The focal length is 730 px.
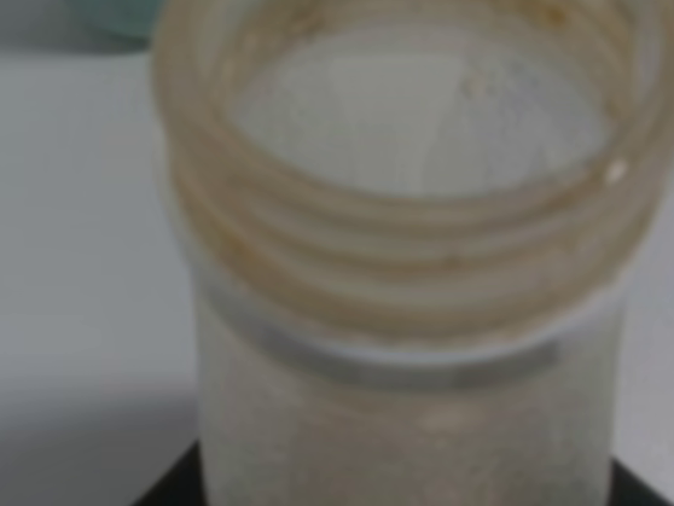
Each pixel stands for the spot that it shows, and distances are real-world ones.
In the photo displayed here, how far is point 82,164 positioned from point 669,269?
119 mm

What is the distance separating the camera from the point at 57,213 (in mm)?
139

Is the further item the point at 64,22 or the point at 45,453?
the point at 64,22

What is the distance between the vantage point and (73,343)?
12.5 centimetres

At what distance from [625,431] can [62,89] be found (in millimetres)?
130

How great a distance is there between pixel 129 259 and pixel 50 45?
0.200 feet

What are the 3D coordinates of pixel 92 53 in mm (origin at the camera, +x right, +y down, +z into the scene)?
(-54, -44, 165)

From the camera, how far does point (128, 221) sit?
141 millimetres

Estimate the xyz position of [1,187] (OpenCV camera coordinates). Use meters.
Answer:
(-0.064, -0.012, 0.141)

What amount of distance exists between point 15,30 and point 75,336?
0.262ft

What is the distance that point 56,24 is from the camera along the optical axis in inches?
6.67

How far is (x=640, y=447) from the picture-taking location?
126 millimetres

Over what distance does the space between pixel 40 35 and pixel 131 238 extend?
0.060m

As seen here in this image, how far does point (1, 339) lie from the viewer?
12.4 cm

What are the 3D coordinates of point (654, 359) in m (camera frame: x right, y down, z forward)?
(0.059, 0.020, 0.137)

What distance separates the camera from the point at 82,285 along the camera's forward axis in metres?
0.131

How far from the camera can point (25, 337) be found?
12.5 cm

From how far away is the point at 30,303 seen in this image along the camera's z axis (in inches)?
5.05
